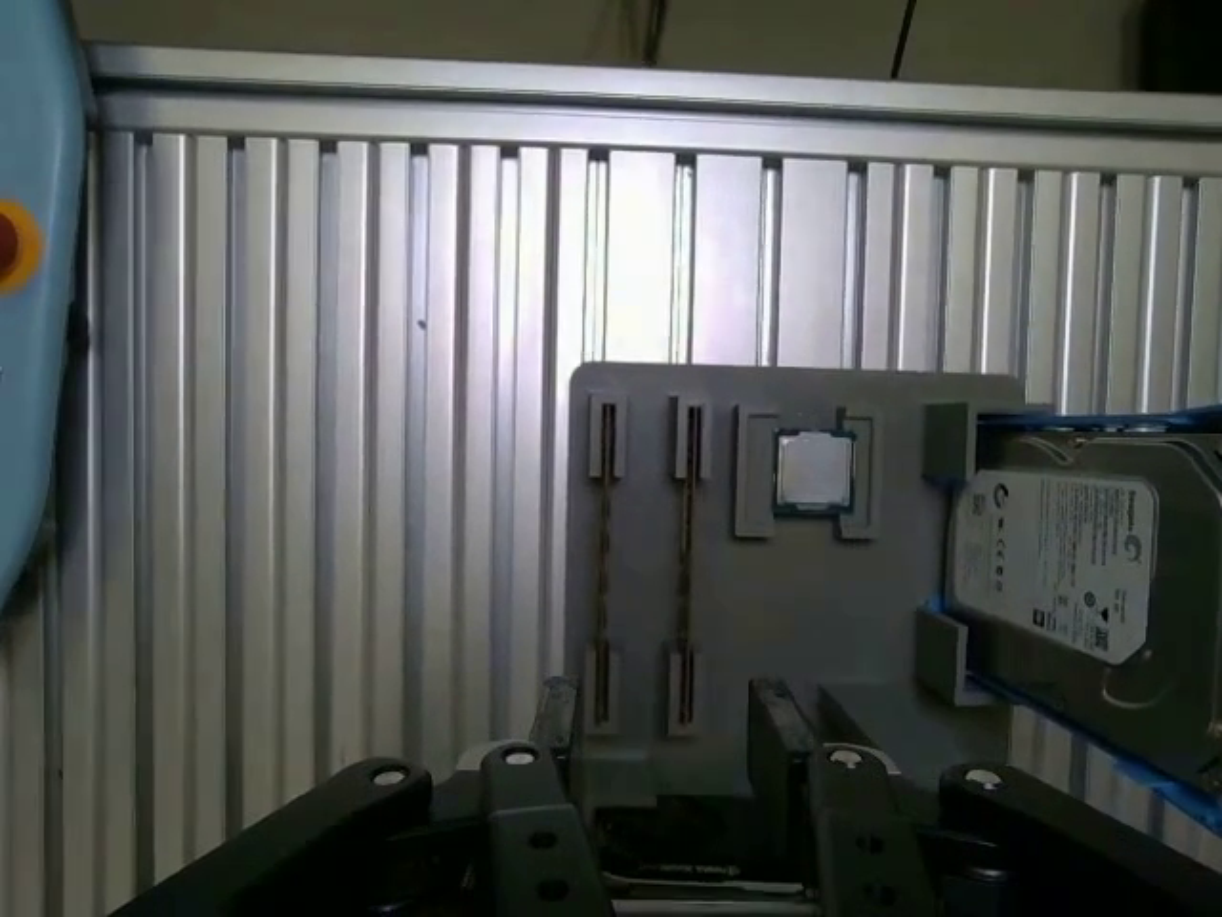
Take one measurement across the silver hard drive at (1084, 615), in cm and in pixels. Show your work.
Actual span ≈ 10.0 cm
Endpoints: (1084, 432), (1084, 730)
Apparent span = 730 - 432 = 298 px
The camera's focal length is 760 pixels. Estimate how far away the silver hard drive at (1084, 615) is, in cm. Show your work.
Depth = focal length * actual span / apparent span = 760 * 10.0 / 298 = 25.5 cm
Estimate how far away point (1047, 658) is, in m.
0.268
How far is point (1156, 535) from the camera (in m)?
0.221
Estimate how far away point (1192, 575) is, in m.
0.209
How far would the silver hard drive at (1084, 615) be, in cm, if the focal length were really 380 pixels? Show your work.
Depth = focal length * actual span / apparent span = 380 * 10.0 / 298 = 12.8 cm
